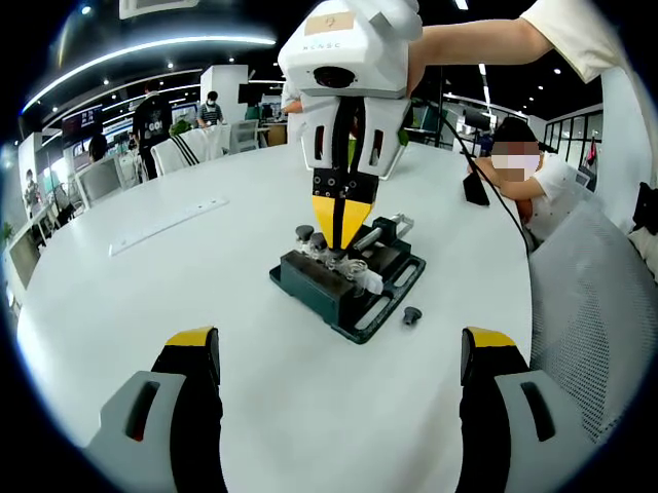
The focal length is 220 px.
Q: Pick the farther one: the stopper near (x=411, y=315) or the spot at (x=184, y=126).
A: spot at (x=184, y=126)
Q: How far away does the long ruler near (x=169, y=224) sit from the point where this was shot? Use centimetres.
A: 35.1
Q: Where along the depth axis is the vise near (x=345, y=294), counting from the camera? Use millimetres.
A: 181
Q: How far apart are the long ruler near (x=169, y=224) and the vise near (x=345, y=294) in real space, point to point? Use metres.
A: 0.399
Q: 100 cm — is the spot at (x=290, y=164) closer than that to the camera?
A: Yes
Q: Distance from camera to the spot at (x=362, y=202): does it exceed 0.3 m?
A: No
